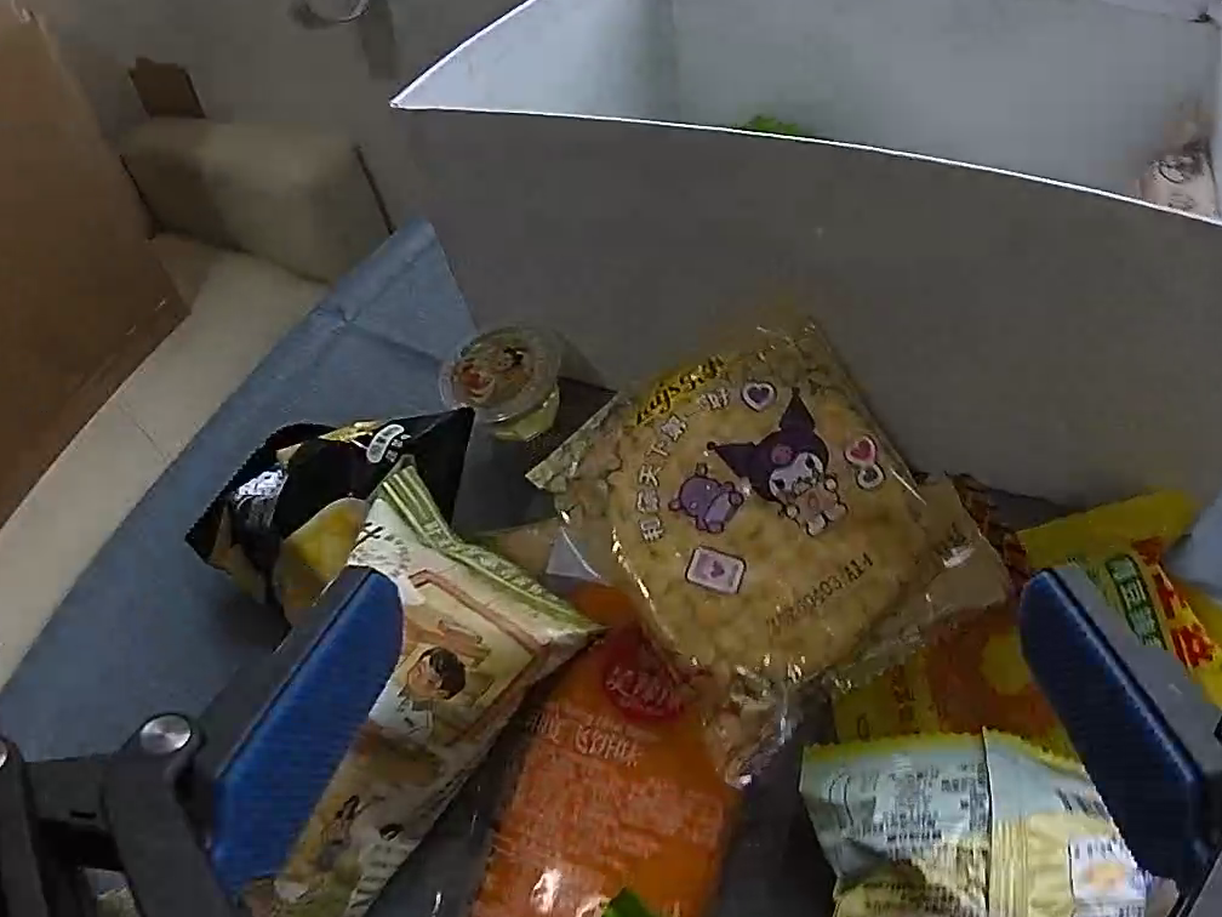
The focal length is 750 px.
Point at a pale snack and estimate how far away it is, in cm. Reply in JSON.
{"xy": [741, 496], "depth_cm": 17.4}
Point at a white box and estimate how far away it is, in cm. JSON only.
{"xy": [1065, 337], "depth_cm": 17.9}
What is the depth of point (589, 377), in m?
0.286
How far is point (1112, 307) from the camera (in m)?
0.166
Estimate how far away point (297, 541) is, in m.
0.194
